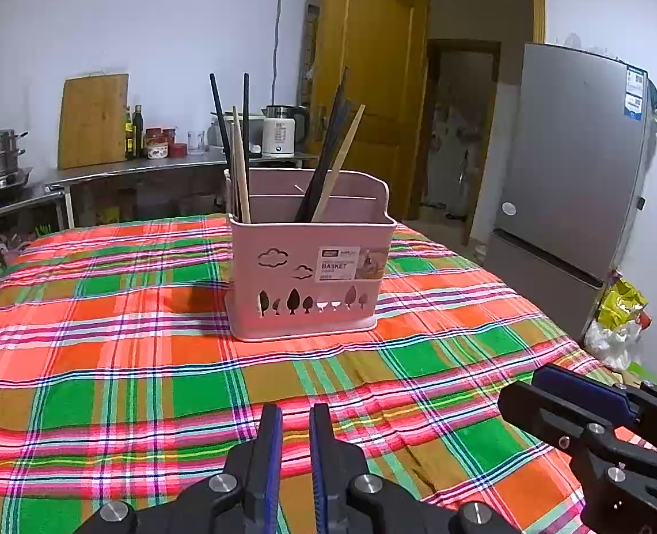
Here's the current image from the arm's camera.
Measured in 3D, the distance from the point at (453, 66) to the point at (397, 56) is 6.2 feet.
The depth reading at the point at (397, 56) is 5.9 feet.
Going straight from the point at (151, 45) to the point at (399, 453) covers 6.1 feet.
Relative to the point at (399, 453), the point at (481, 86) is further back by 9.3 feet.
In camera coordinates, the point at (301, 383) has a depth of 0.9 feet.
